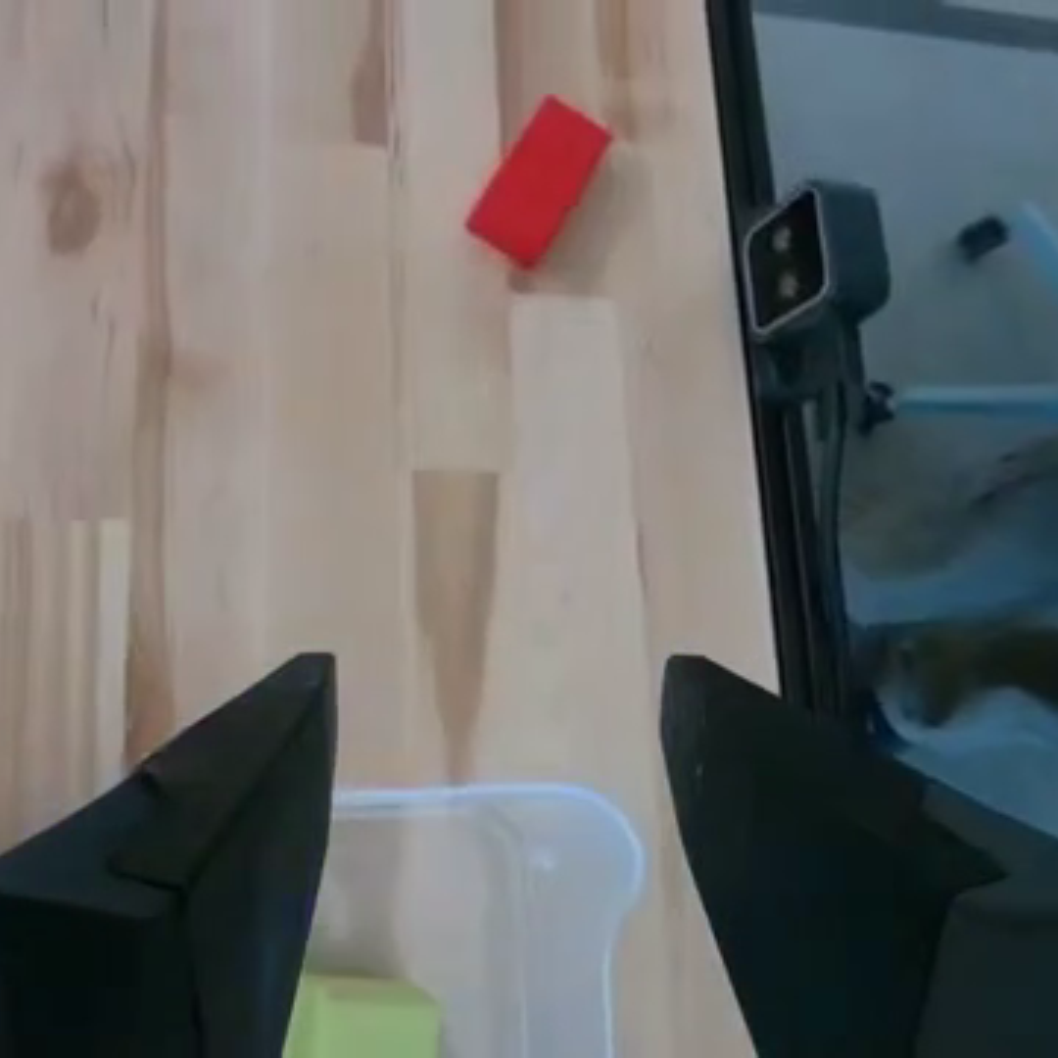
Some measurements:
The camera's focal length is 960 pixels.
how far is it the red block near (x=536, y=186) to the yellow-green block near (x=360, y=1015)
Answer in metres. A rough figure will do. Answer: Roughly 0.29 m
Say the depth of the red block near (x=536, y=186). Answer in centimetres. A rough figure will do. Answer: Roughly 36 cm
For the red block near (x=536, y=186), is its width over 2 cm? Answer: Yep
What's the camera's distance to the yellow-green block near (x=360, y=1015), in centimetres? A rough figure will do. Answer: Roughly 28 cm
